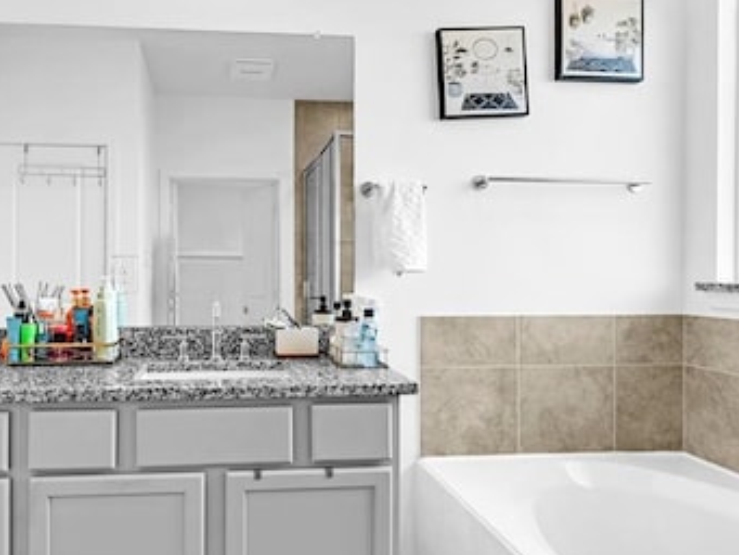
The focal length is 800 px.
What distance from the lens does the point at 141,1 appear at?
8.24ft

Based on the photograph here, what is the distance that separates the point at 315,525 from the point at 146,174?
1250 mm

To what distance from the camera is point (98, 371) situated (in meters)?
2.18

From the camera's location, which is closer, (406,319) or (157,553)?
(157,553)

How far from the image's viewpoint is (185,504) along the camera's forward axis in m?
1.92

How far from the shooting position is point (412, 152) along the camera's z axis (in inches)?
108

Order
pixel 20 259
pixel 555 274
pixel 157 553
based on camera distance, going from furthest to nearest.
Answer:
1. pixel 555 274
2. pixel 20 259
3. pixel 157 553

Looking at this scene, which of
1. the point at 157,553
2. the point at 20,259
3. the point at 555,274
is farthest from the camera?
the point at 555,274

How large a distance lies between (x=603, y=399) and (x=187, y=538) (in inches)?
62.9

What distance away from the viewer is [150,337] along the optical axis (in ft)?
8.20

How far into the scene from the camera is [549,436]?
2846mm

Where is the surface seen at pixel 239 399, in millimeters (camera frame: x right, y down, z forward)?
(-326, 305, 1957)

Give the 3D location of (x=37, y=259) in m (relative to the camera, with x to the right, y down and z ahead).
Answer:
(-1.06, -0.06, 2.43)

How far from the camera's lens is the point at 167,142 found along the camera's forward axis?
2.57 m

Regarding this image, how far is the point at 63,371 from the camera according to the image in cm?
213

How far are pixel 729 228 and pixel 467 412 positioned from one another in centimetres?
105

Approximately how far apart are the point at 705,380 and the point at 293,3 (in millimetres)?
1869

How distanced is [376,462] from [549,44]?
5.28ft

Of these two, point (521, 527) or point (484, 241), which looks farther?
point (484, 241)

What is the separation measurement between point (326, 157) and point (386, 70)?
0.36 metres

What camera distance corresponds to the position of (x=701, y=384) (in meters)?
2.86

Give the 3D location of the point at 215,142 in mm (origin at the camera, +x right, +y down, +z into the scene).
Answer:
(-512, -449, 2597)

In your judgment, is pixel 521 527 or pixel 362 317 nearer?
pixel 521 527
